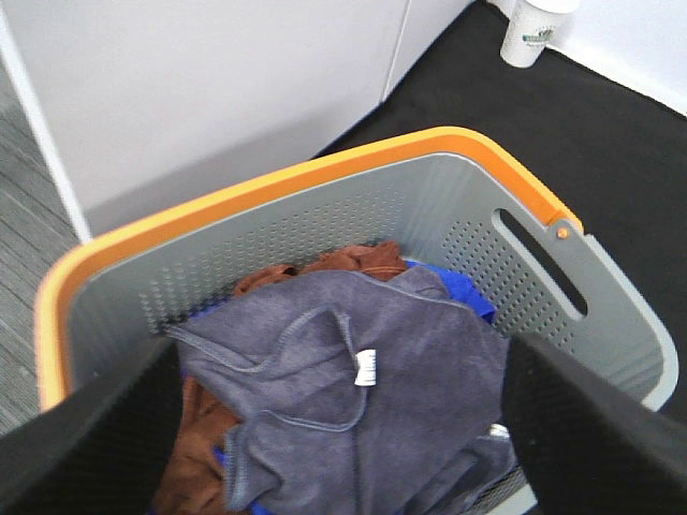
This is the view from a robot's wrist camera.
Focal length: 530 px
### Of the greyish-lavender towel at column 323, row 444 and the brown cloth at column 380, row 262, which would the gripper's fingertips have to travel a shorter distance to reach?
The greyish-lavender towel

### Suppose the gripper extends 6 inches forward. Do the fingertips end up short of the point level with the blue cloth at column 458, row 284? True or false?
True

### Which side of the jaws is the blue cloth at column 458, row 284 on in the picture, left or right?
Right

### If a person nudged the grey perforated basket at column 423, row 190 into line with the gripper, toward which side of the image would they nudge it?
Left

### In the photo, compared with the greyish-lavender towel at column 323, row 444, is the blue cloth at column 458, row 284 down or up?
Up

